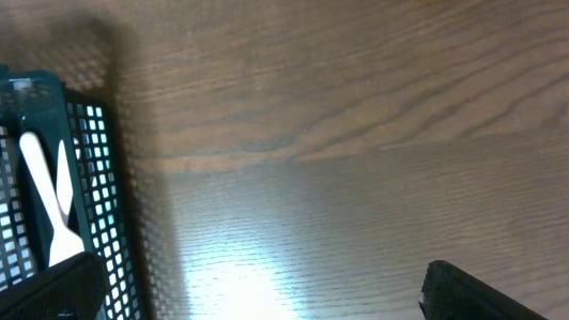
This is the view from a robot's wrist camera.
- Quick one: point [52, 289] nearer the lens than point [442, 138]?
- yes
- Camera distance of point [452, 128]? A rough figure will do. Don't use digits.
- twelve inches
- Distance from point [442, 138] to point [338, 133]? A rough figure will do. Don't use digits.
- four inches
